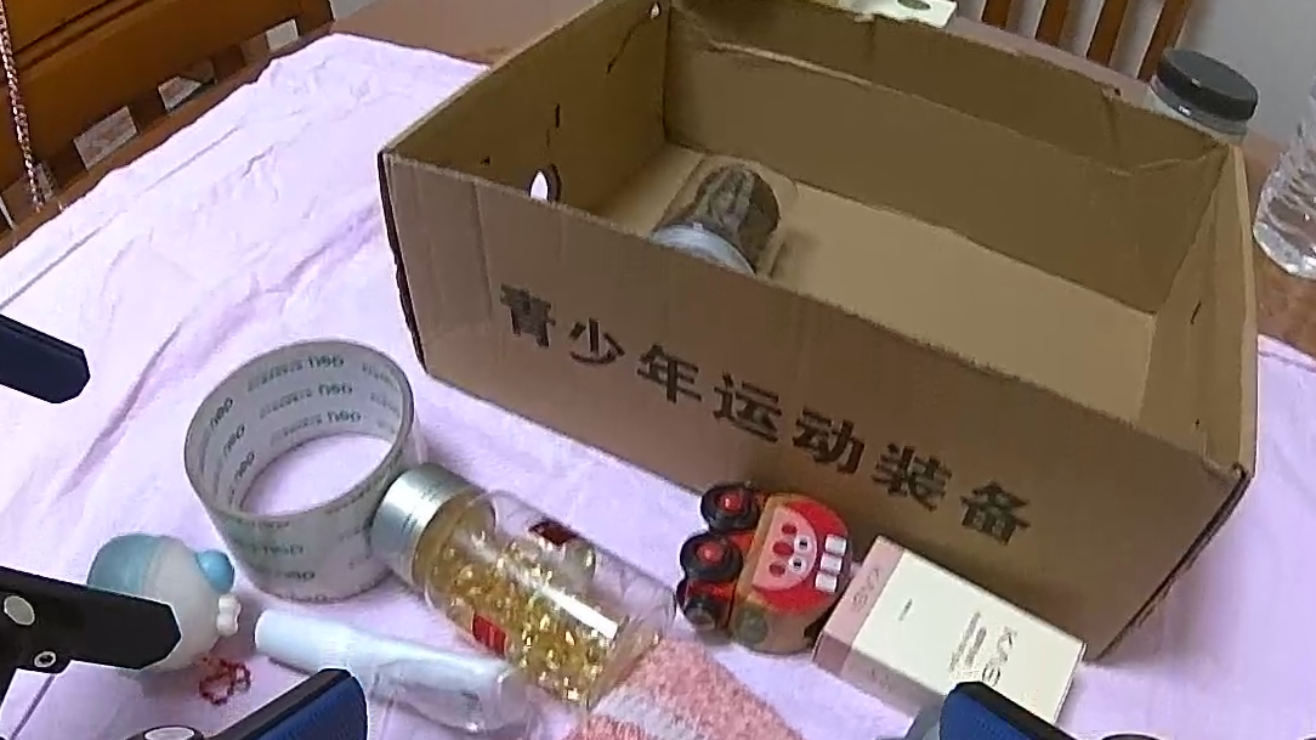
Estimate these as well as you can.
**Question:** Which of the glitter bottle at (x=528, y=587) or the tape roll at (x=312, y=390) does not have the other one to its right, from the camera's view?
1. the glitter bottle 2. the tape roll
**Answer:** 1

**Question:** Which way would you flick the tape roll at (x=312, y=390), left or right from the camera's view, to shrink its gap to the glitter bottle at (x=528, y=587)?
1. right 2. left
**Answer:** 1

